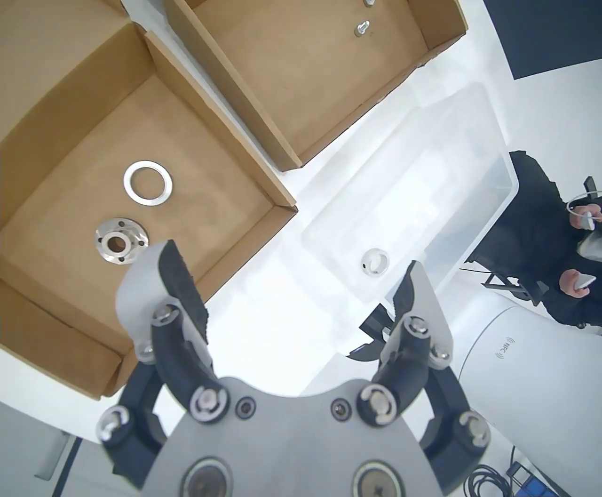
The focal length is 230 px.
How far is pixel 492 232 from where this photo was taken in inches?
35.57

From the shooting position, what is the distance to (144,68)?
219 millimetres

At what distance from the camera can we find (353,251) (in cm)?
38.1

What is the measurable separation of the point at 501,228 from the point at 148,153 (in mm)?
1266

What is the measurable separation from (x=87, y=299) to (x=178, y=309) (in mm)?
289

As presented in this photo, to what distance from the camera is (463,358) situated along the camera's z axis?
37.9 centimetres

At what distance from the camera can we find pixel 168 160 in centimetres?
26.0

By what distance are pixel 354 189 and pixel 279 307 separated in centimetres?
22.1

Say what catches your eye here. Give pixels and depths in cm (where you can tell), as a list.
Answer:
- metal flange (121, 235): 24.7 cm
- flat ring (148, 183)

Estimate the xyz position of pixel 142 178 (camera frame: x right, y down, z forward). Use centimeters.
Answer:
(-17.5, -8.5, 25.5)

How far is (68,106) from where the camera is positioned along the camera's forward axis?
19.0 centimetres

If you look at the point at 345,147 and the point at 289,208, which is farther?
the point at 345,147

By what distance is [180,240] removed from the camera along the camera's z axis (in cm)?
28.7

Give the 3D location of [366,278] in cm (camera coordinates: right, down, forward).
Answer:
(13.1, 4.8, 40.3)

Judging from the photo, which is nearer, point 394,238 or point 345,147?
point 345,147

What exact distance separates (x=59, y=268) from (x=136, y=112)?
0.20m

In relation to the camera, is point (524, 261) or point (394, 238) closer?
point (394, 238)

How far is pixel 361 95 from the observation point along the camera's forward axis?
31.7 cm
